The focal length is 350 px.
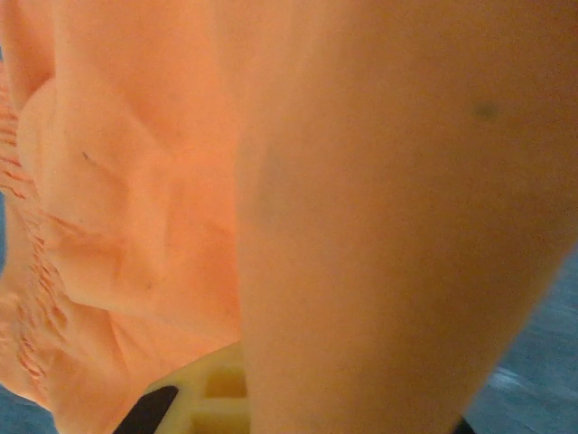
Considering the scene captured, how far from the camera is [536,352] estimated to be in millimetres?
128

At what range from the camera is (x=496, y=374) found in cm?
13.4

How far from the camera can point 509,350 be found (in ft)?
0.431

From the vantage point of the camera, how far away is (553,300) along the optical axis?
4.84 inches

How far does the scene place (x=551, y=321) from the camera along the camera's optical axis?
0.124m

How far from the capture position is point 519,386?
13.2 centimetres

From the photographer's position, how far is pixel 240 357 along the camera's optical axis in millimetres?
74

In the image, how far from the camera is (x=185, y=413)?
0.184 ft

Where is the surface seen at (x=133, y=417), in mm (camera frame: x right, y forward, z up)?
(-25, 55, -32)

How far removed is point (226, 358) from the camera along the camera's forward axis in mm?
74
